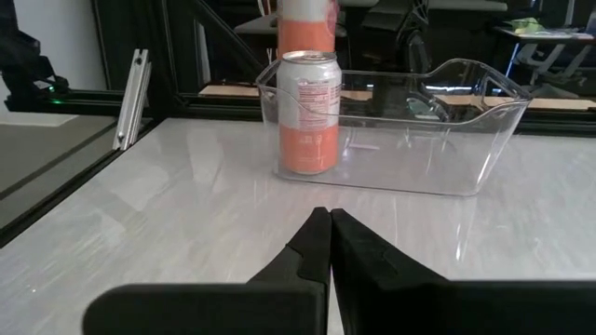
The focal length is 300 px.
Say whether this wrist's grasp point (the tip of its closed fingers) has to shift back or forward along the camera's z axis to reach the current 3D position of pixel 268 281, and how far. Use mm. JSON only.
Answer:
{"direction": "back", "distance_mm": 51}

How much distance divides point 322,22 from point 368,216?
0.187 meters

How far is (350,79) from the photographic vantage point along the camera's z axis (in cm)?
41.2

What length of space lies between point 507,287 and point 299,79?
25.5 cm

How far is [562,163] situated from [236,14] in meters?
2.669

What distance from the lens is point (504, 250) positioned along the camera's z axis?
0.250 meters

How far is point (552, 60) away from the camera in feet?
8.296

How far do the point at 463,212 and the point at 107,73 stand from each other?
3.044 metres

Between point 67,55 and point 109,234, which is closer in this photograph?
point 109,234

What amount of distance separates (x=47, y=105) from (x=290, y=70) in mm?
481

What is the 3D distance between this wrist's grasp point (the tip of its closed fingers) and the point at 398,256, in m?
0.042

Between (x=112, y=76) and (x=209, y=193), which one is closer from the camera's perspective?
(x=209, y=193)

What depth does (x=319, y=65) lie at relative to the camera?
0.272 meters

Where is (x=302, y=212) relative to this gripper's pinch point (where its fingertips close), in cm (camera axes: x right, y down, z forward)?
(-1.2, 2.4, 18.0)

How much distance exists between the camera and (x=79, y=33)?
2.296m

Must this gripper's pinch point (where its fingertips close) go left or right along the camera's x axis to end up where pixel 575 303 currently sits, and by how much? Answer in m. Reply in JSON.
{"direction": "right", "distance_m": 0.021}

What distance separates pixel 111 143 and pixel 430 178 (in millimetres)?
406

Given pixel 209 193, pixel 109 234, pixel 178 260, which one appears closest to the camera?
pixel 178 260

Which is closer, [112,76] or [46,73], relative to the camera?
[46,73]

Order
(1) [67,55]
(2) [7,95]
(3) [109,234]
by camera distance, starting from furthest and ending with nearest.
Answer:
(1) [67,55]
(2) [7,95]
(3) [109,234]

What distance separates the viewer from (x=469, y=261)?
241 millimetres

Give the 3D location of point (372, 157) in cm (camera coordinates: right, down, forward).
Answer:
(6.9, -1.0, 30.2)

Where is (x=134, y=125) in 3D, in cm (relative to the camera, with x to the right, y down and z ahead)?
(-23.3, -5.9, 41.3)

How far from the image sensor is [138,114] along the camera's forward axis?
41.6 centimetres

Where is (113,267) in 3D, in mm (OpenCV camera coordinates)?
(-148, 77, 233)

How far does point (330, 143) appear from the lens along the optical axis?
0.987 feet

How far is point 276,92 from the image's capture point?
0.284 metres
